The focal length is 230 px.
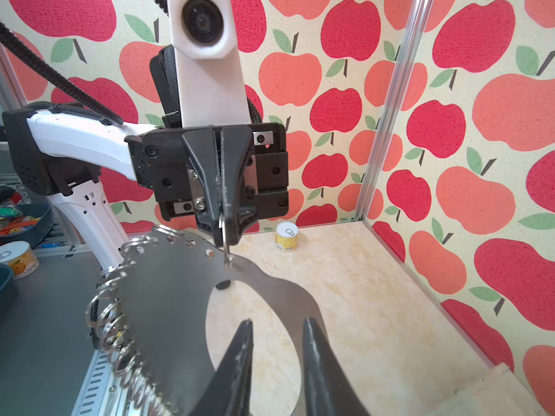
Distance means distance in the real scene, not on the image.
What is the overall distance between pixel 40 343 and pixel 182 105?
65.3 centimetres

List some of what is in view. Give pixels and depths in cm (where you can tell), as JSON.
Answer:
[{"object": "yellow can", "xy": [287, 236], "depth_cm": 75.2}, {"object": "plate", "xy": [163, 295]}]

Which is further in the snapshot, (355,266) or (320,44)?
(355,266)

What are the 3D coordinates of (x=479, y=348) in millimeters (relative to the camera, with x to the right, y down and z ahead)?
(487, 318, 575)

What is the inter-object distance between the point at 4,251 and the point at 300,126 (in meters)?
0.876

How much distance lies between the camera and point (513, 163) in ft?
1.628

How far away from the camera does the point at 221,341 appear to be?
1.761 ft

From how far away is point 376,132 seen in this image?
83.5 cm

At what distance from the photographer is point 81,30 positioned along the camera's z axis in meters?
0.510

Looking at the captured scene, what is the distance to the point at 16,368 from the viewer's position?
1.545ft

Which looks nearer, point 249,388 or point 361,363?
point 249,388

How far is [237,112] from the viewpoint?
17.0 centimetres

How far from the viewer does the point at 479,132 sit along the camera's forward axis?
0.551 metres

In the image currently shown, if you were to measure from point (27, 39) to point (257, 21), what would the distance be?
514 mm

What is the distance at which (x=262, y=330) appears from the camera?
0.565m

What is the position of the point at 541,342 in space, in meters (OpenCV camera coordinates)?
(0.532, 0.254, 0.480)

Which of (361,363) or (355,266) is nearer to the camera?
(361,363)

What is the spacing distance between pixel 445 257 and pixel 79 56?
1.050 m
